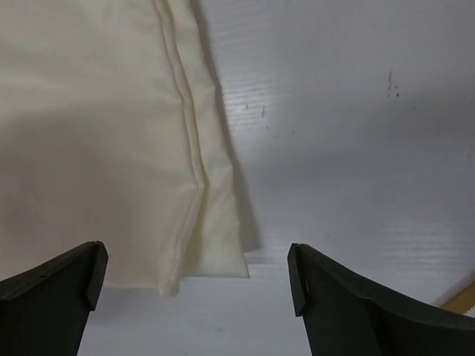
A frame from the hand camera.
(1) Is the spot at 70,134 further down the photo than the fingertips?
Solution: No.
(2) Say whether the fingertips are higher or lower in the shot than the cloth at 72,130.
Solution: Lower.
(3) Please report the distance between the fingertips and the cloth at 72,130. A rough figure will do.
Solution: 17 cm.
